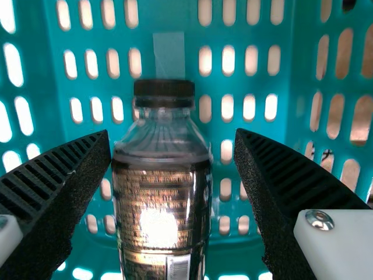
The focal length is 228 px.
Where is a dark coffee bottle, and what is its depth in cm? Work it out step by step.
Pixel: (157, 204)
Edges: (112, 179), (211, 179)
Size in pixels = 211 − 112 = 99 px
Real size ≈ 6.1 cm
Distance = focal length × real size ÷ size in pixels = 228 × 6.1 ÷ 99 = 14.0 cm
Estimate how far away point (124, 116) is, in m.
0.194
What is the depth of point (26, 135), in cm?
16.2
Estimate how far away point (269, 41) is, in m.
0.176
